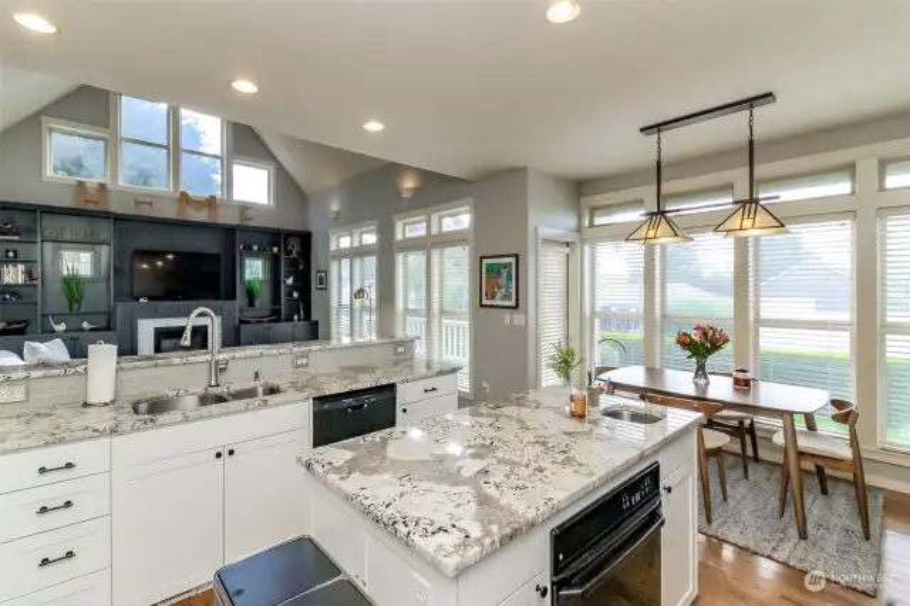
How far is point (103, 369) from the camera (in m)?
2.21
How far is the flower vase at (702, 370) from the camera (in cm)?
348.6
